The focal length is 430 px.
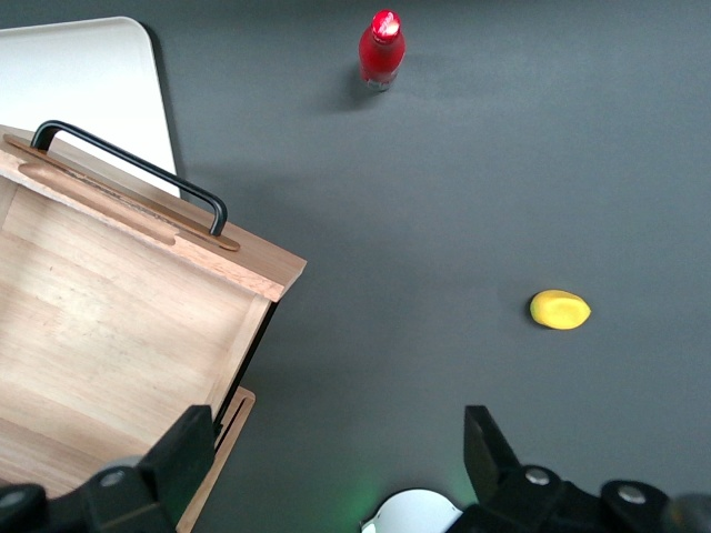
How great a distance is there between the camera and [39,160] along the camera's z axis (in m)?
0.339

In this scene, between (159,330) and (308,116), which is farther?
(308,116)

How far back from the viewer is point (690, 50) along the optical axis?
59.2cm

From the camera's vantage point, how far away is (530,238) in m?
0.639

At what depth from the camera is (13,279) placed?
0.432 meters

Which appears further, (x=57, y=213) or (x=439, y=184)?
(x=439, y=184)

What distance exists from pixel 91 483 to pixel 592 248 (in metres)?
0.689

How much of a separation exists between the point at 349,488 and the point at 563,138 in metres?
0.647

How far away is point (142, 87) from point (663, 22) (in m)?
0.726

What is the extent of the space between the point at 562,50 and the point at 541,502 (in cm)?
66.0

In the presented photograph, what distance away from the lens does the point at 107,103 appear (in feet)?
1.947

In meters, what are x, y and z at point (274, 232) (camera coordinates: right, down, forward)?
(-0.126, -0.051, 0.632)

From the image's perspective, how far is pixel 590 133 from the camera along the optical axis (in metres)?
0.612

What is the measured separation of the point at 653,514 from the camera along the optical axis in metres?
0.083

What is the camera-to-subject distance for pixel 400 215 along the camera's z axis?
0.630 metres

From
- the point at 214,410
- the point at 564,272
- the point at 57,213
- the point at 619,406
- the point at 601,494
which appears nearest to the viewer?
the point at 601,494

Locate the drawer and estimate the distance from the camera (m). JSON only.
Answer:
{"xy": [111, 332], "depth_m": 0.444}

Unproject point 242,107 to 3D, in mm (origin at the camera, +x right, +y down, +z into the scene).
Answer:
(-166, -225, 598)
